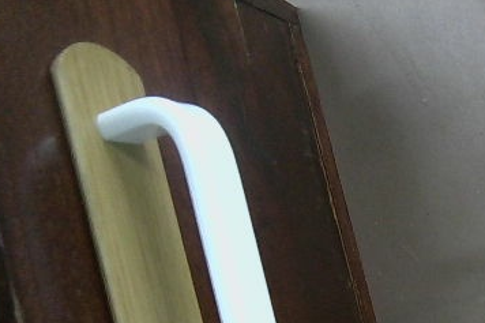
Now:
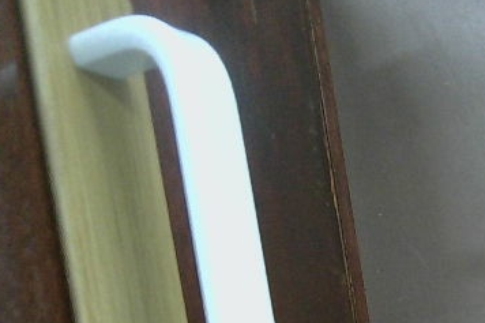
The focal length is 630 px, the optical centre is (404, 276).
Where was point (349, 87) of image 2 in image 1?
[337, 111]
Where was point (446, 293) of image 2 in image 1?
[442, 288]
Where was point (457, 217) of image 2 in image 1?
[445, 218]
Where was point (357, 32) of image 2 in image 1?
[340, 60]
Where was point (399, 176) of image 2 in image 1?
[390, 186]
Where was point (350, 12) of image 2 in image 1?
[332, 44]
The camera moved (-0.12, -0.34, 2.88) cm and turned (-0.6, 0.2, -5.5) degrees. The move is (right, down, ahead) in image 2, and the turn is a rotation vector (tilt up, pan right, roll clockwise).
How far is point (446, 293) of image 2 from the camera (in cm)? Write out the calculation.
Same point in image 1: (442, 288)
Lens distortion: small
Corrected for the turn = (442, 288) rotated by (0.6, -0.2, 5.5) degrees = (439, 285)
Parallax in y = 285 - 293 = -8 px, too small to triangulate
Depth by eye ≈ 27.8 cm
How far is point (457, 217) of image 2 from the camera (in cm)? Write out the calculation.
Same point in image 1: (445, 218)
Lens distortion: small
Corrected for the turn = (445, 218) rotated by (0.6, -0.2, 5.5) degrees = (449, 215)
Parallax in x = 449 - 457 = -8 px, too small to triangulate
Depth by eye ≈ 27.3 cm
